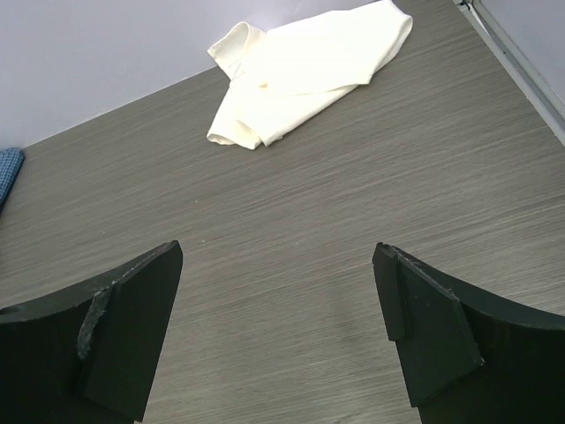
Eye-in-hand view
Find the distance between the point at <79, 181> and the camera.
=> 57.7 cm
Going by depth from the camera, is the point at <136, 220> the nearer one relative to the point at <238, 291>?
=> no
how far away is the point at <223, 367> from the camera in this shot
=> 35.9 cm
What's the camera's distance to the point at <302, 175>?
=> 43.9 cm
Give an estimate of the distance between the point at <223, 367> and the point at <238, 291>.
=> 8.0 cm
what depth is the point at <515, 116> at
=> 38.4 cm
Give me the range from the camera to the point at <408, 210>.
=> 37.4 cm
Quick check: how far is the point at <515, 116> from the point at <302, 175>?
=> 25.0 cm
